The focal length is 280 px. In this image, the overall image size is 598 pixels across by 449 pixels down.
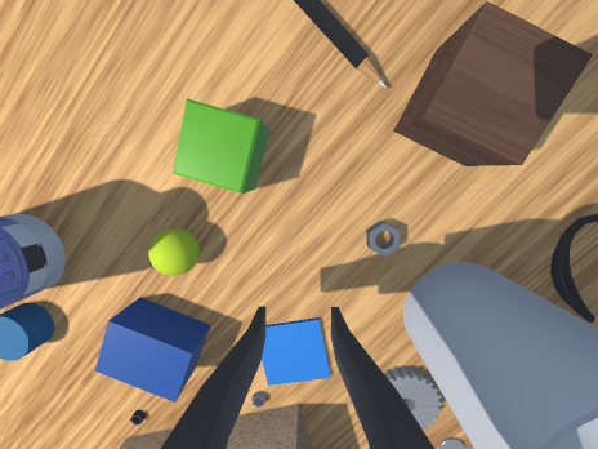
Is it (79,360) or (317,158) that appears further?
(79,360)

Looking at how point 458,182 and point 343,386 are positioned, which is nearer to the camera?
point 458,182

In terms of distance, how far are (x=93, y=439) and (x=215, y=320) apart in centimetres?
16.5

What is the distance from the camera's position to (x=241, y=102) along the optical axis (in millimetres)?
181

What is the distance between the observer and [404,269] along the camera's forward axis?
19.7 centimetres

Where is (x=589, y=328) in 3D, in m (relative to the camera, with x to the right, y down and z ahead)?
(0.118, 0.042, 0.116)

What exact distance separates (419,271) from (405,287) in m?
0.015

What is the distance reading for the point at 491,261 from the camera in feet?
0.635

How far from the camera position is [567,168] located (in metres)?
0.180

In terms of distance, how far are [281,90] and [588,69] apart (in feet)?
0.595

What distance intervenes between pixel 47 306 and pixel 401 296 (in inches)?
10.76

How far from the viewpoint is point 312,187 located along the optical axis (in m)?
0.189

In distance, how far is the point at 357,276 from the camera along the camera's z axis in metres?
0.200

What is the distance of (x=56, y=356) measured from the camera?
225mm

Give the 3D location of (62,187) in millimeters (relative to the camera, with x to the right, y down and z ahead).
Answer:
(-170, -27, 197)

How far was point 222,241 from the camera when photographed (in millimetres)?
200

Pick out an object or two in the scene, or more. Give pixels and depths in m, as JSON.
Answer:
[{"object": "gear", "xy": [419, 394], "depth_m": 0.204}, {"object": "block", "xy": [221, 147], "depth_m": 0.147}, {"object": "tile", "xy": [294, 352], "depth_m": 0.210}, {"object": "ball", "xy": [174, 252], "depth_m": 0.171}, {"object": "nut", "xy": [387, 245], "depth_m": 0.189}, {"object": "mug", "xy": [518, 372], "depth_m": 0.106}]
